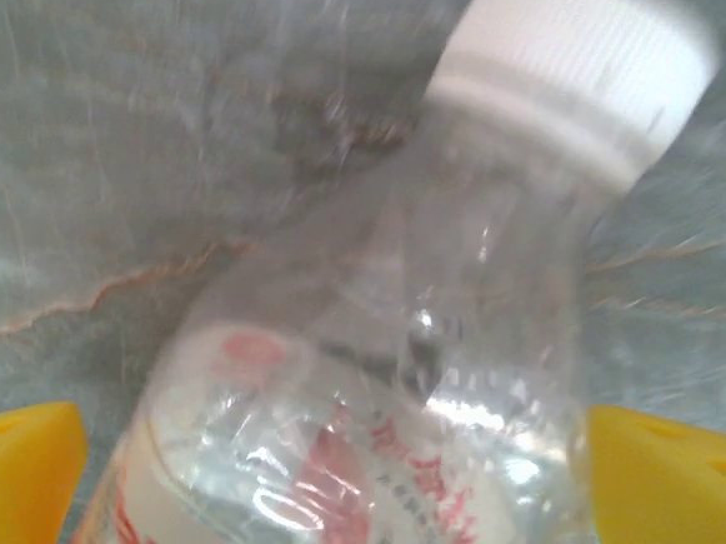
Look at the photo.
Q1. To get the white ribbed plastic cap @ 569,50 straight ahead of the gripper, up or down in its camera view? Tell me briefly.
A1. Go up.

Q2. would 0.065m of forward travel leave the gripper short of the white ribbed plastic cap @ 569,50
Write 1 for yes and 0 for no.
A2. 0

